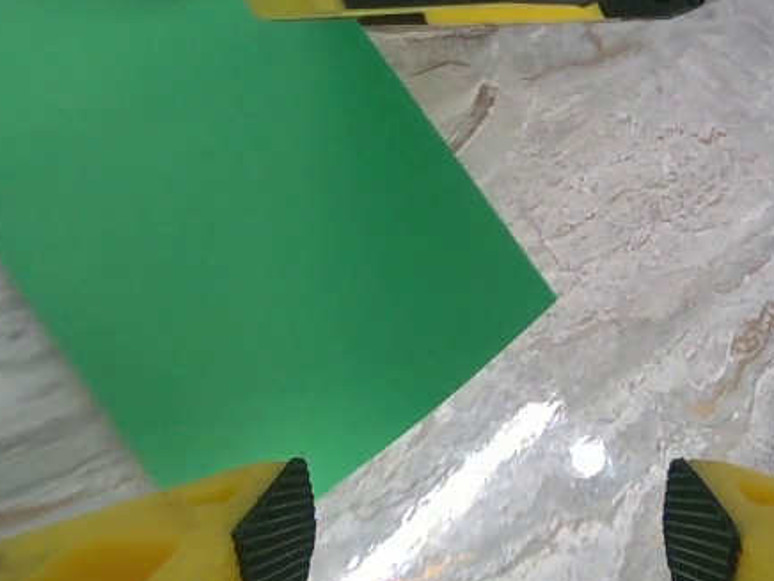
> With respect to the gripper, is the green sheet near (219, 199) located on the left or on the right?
left
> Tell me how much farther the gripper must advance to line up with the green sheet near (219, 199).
7.6 centimetres
